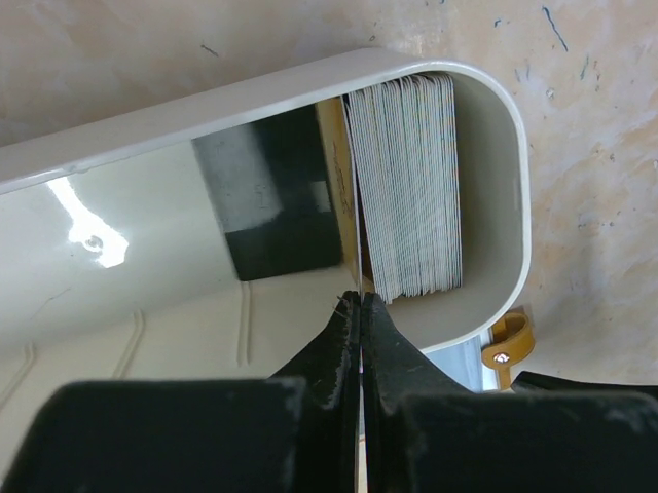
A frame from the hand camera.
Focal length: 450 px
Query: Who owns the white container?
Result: I can't tell from the photo who owns it.
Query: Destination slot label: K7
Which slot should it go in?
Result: It should go in slot K7.
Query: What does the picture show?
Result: A dark gripper reaches into a white, round-cornered container holding a stack of thin cards, on a mottled beige surface.
Query: Tell me if the white tray at 496,154 is nearer to the camera than 10 in.
Result: yes
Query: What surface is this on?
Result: A mottled beige surface with blue marks
Query: 10 in — is the thin card at 356,195 closer than that to the camera?
Result: yes
